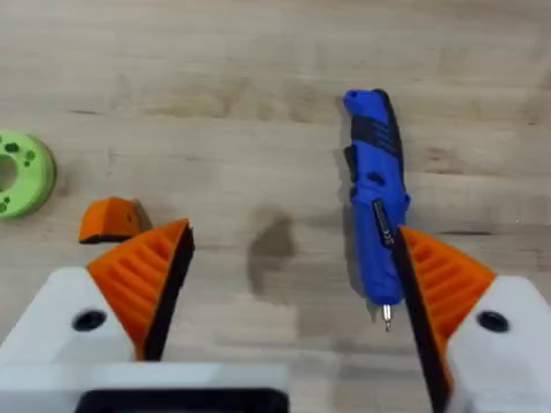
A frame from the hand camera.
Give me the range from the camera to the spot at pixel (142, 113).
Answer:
43.9 cm.
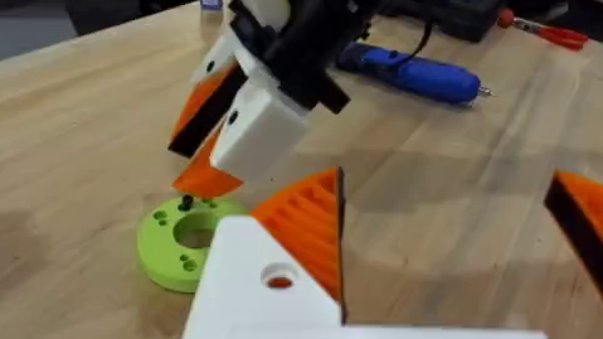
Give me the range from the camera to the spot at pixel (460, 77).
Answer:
55.8 cm.
